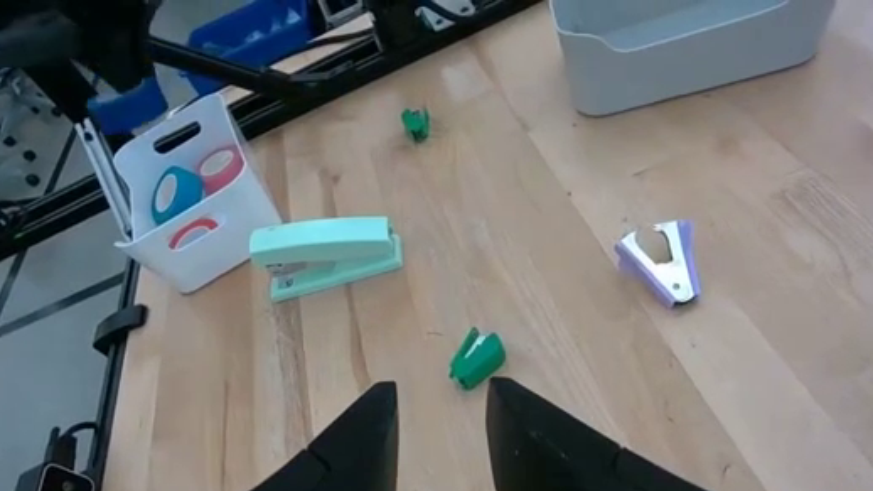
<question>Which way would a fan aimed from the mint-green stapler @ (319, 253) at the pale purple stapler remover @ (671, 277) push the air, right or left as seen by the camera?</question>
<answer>right</answer>
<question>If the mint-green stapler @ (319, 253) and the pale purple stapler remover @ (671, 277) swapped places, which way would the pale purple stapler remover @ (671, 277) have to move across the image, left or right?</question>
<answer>left</answer>
